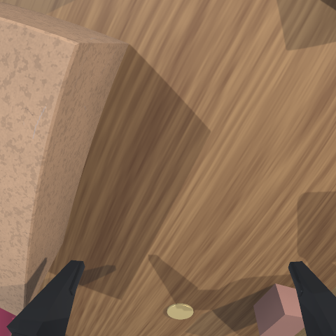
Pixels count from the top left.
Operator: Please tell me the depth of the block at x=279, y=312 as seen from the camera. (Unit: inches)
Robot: It's about 6.9 inches away.
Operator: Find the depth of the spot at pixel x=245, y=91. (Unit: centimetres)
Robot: Depth: 13.8 centimetres.
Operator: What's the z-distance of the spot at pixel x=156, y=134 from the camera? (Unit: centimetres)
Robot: That's 15.1 centimetres.
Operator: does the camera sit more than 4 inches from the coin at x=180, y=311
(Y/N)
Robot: Y
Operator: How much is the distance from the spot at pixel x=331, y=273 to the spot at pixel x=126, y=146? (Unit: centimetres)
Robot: 19.4 centimetres or so.
